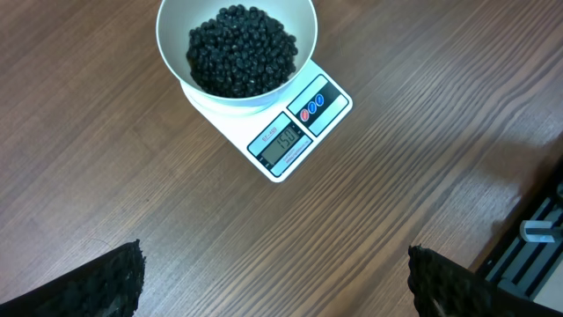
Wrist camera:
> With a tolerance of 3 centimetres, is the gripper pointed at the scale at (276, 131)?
Nope.
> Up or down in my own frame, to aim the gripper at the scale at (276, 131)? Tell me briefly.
Go down.
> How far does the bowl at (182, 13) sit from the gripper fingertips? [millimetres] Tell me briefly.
The bowl at (182, 13) lies roughly 321 millimetres from the fingertips.
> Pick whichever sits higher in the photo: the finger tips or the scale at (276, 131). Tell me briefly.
The scale at (276, 131) is higher in the photo.
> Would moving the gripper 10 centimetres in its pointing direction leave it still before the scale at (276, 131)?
Yep.
